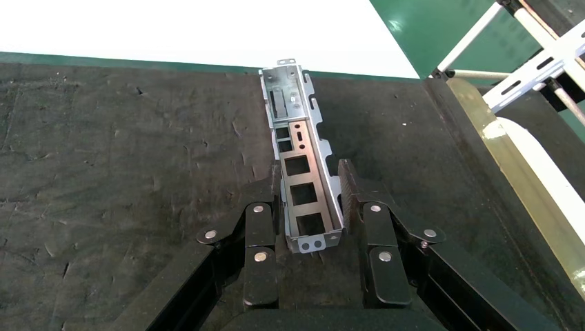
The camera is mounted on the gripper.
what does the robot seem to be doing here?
picking up or placing a metal part

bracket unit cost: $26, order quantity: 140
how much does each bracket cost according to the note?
each bracket costs $26.

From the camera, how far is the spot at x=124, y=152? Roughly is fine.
The range from the camera to the spot at x=124, y=152 is 7 in.

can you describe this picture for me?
a black two-fingered gripper is positioned around a long metal bracket with cutouts, on a dark scuffed surface with a white area behind it.

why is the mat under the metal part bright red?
it's not red, it's black

